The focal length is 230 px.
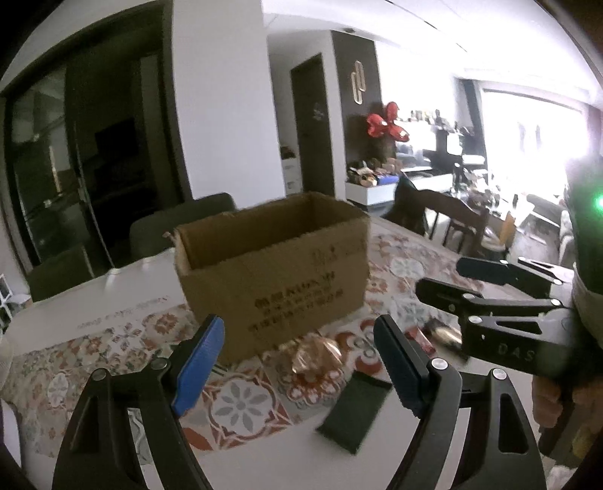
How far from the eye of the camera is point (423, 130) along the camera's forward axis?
106.80 inches

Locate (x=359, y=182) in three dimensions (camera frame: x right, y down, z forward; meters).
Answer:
(0.658, -0.791, 2.360)

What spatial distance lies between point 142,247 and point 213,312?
1.774ft

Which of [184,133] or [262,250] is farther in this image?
[184,133]

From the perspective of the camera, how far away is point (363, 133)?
2.423 m

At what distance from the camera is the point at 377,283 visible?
395 mm

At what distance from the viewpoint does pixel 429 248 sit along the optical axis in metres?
0.473

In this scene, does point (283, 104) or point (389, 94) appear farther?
point (283, 104)

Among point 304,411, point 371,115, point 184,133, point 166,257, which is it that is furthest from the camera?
point 371,115

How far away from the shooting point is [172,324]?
0.347 m

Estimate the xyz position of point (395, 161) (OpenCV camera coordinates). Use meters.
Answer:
(1.183, -1.159, 2.494)

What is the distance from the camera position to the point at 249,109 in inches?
46.72

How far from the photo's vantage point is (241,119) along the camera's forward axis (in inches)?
47.07

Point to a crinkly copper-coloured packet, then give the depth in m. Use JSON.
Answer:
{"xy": [317, 358], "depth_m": 0.238}

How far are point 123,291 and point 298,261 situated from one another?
481 mm

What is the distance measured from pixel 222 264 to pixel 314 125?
322.5cm

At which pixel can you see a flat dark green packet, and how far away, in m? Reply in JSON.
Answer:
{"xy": [354, 415], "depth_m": 0.192}

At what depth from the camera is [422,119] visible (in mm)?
2626

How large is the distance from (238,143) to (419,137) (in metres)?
2.826
